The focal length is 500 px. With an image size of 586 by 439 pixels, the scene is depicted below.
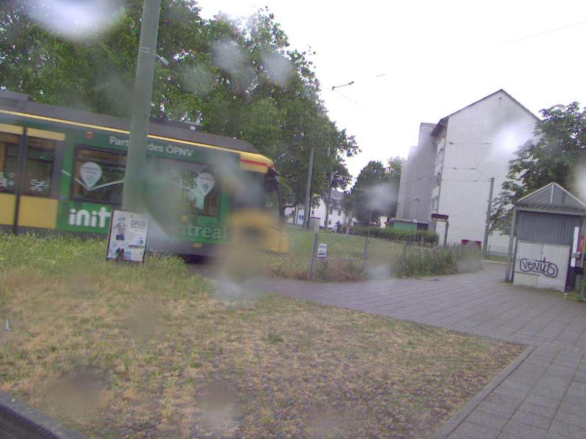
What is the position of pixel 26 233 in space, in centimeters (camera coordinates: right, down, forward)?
(-500, 28, 1011)

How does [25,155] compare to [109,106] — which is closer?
[25,155]

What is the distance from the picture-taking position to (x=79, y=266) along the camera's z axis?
8.44m

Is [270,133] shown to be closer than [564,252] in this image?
No

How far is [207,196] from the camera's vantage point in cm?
1506

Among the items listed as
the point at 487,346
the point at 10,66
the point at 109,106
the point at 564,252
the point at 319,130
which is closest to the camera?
the point at 487,346

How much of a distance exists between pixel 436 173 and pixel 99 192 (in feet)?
166

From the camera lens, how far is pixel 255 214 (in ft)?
44.4

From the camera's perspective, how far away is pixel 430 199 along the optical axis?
62028 mm

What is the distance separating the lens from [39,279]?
761cm

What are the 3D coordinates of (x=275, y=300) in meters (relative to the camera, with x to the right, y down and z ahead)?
(-0.29, 1.31, 8.52)

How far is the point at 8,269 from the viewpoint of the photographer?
313 inches

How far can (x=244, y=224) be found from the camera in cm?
1342

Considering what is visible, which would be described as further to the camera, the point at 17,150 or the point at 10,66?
the point at 10,66

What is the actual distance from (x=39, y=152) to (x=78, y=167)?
82 centimetres

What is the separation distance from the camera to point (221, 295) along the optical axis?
8556 mm

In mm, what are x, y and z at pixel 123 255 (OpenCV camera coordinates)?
(-3028, 649, 9459)

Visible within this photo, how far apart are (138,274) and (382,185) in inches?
2671

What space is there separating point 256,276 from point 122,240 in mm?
3533

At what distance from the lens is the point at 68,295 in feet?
23.8

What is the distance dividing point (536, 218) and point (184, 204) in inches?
424

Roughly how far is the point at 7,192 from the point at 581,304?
13.4 meters

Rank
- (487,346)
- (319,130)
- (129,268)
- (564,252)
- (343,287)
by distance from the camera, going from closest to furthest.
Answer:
1. (487,346)
2. (129,268)
3. (343,287)
4. (564,252)
5. (319,130)
